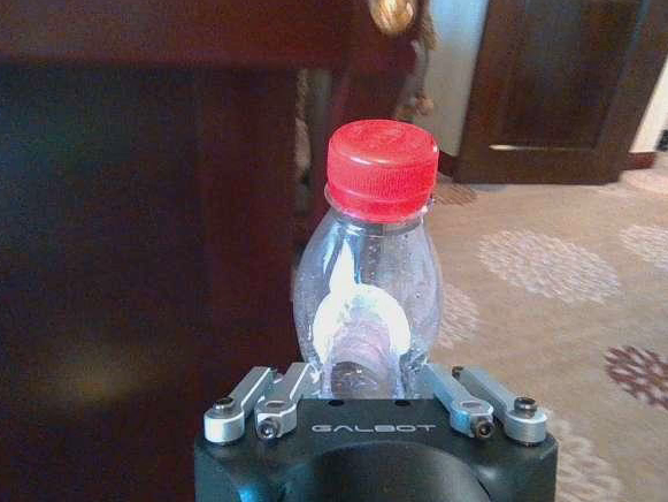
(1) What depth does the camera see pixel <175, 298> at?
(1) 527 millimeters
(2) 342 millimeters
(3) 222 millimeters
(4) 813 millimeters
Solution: (4) 813 millimeters
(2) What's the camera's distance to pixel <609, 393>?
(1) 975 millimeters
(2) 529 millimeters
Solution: (1) 975 millimeters
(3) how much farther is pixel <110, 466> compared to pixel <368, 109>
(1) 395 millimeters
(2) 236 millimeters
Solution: (2) 236 millimeters
